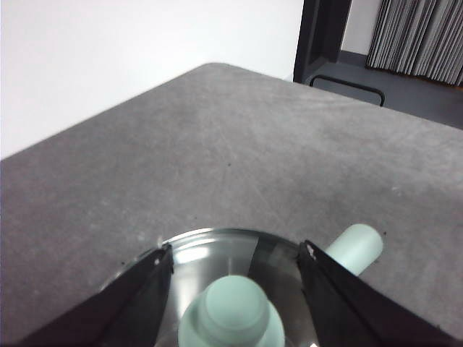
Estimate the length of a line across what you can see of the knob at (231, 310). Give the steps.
True span ≈ 4.6 cm
Endpoints: (185, 310), (276, 310)
Apparent span = 276 − 185 = 91 px
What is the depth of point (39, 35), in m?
0.481
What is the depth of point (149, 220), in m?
0.425
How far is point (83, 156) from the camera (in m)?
0.520
